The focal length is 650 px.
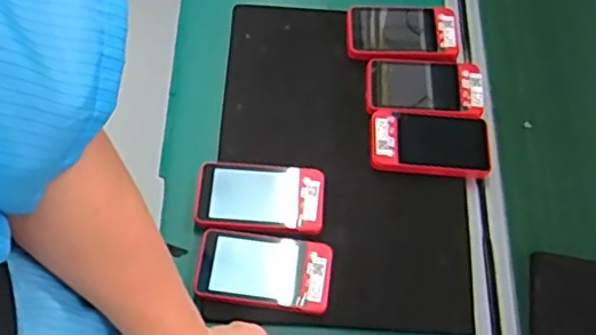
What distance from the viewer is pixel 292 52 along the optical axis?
709 millimetres

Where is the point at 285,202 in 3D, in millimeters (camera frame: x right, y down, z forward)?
(-12, 33, 625)

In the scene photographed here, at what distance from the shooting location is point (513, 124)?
0.725 m

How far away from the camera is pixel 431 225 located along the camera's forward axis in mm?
642

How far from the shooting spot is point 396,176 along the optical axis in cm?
65.8

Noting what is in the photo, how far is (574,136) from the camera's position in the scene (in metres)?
0.679

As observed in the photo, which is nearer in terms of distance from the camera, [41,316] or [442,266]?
[41,316]

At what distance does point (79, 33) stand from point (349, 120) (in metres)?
0.413

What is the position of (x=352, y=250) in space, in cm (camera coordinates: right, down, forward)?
(5.2, 7.9, 63.2)

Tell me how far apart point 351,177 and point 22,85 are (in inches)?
16.58

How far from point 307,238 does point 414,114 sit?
0.177 metres

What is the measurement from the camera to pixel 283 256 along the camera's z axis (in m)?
0.674

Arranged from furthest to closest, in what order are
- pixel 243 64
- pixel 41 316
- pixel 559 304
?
pixel 243 64 > pixel 559 304 > pixel 41 316

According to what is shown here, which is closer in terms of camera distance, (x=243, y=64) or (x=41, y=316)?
(x=41, y=316)

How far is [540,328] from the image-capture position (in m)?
0.614

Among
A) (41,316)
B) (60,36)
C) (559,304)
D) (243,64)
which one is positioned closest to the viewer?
(60,36)

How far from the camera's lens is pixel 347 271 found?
0.624 metres

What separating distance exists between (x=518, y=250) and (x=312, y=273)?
218mm

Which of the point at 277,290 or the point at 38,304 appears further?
the point at 277,290

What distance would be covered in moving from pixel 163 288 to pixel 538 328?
37.6 cm

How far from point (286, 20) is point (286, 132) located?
0.136 meters

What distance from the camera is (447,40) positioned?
0.715 m

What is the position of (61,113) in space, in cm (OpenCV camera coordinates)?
(-10.6, -2.4, 29.2)
